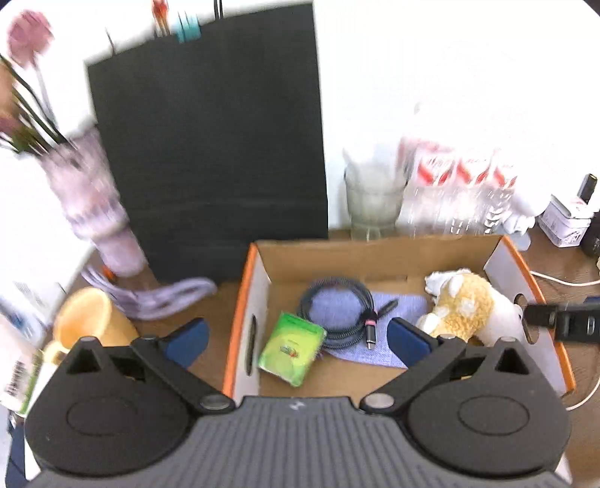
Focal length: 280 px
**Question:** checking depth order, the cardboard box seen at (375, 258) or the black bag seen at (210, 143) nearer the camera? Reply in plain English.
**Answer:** Between the black bag seen at (210, 143) and the cardboard box seen at (375, 258), the nearer to the camera turns out to be the black bag.

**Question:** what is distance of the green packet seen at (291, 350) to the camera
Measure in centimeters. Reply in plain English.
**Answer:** The camera's distance to the green packet seen at (291, 350) comes out to 27 cm.

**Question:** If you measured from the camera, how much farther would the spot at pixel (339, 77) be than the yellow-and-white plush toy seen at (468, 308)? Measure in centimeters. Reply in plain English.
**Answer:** From the camera, the spot at pixel (339, 77) is more distant than the yellow-and-white plush toy seen at (468, 308) by 6 cm.

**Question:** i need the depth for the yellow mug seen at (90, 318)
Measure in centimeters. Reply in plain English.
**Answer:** Looking through the camera, the yellow mug seen at (90, 318) is about 27 cm away.

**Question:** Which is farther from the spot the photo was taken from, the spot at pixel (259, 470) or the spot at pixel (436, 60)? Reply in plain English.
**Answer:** Comparing the spot at pixel (259, 470) with the spot at pixel (436, 60), the object at greater depth is the spot at pixel (436, 60).

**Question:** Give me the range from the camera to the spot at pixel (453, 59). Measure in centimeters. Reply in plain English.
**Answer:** Measured from the camera, the spot at pixel (453, 59) is 26 cm away.

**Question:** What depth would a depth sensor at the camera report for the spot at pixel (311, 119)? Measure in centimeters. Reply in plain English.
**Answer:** In this image, the depth of the spot at pixel (311, 119) is roughly 24 cm.

